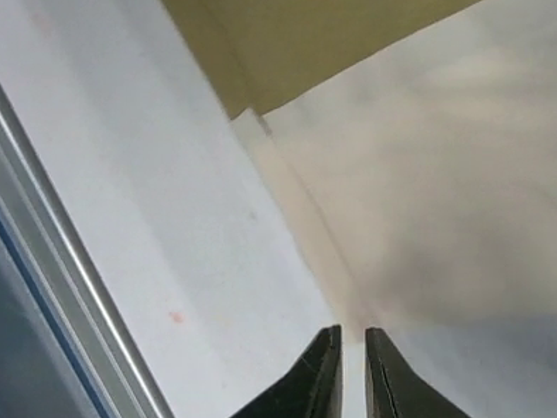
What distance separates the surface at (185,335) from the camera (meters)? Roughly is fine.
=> Around 0.25 meters
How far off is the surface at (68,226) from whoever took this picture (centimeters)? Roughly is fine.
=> Around 28 centimeters
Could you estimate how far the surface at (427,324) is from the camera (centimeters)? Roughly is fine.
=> Around 16 centimeters
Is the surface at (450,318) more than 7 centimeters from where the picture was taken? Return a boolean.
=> True
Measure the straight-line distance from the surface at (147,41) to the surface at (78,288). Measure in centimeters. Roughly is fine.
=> Around 15 centimeters
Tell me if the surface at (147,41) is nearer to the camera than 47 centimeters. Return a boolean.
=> True
